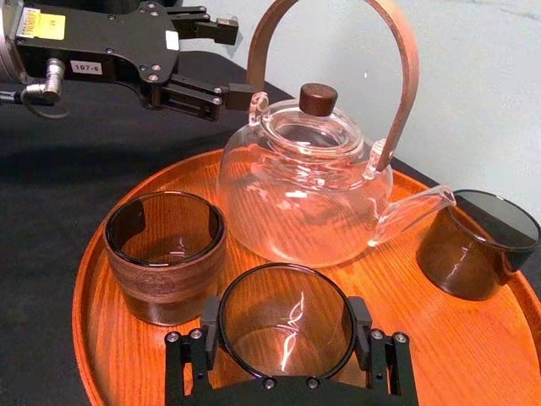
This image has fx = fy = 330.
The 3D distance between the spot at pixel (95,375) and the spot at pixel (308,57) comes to 51 centimeters.
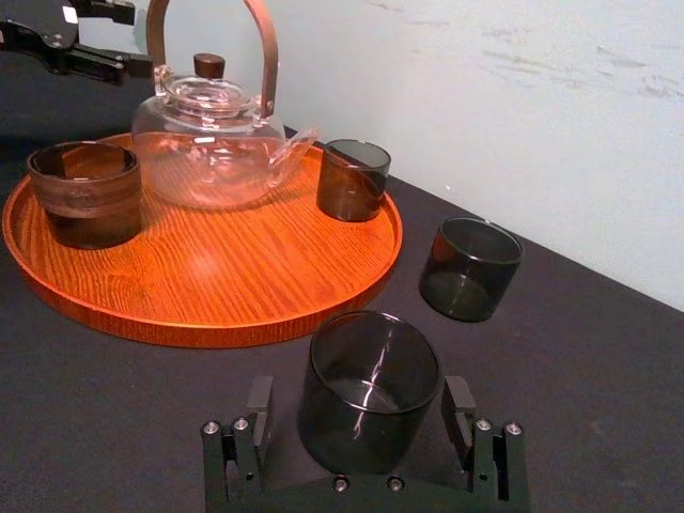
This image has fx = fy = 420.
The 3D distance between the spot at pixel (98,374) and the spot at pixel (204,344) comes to 6 centimeters.
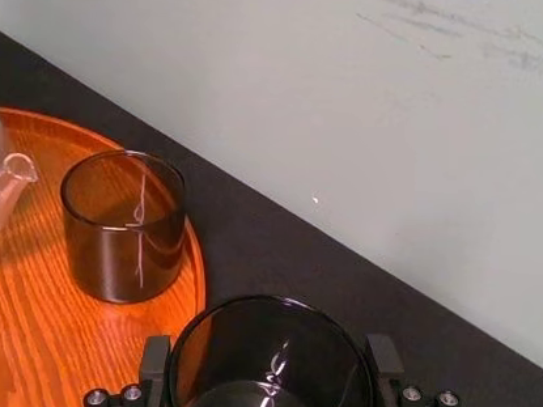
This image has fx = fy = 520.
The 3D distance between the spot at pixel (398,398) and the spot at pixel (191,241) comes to 19 centimeters.
